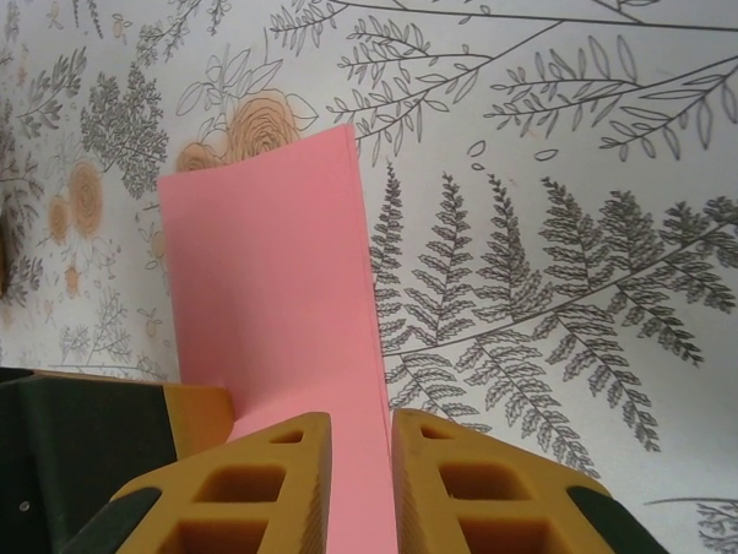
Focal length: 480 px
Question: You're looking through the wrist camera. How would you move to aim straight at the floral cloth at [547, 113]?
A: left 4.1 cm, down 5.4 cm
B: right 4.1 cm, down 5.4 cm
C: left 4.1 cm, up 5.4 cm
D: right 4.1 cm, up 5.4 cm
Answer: D: right 4.1 cm, up 5.4 cm

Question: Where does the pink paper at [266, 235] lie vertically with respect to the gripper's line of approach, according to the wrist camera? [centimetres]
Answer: up 0.4 cm

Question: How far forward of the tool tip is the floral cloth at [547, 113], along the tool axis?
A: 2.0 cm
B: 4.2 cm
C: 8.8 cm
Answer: B: 4.2 cm

